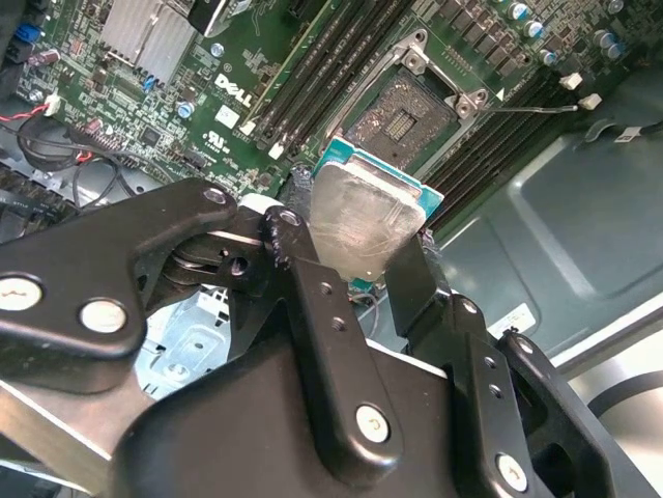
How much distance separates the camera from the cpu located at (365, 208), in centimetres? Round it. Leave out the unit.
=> 14
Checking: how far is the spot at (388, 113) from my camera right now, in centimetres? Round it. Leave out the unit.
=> 27
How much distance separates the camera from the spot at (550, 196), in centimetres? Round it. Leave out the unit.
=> 27
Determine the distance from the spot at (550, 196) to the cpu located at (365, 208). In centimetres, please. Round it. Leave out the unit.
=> 18
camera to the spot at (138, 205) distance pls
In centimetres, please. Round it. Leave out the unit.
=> 9
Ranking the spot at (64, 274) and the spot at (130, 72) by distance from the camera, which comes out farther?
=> spot at (130, 72)
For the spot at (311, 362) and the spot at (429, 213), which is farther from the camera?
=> spot at (429, 213)
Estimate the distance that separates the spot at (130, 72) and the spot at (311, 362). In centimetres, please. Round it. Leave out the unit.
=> 26
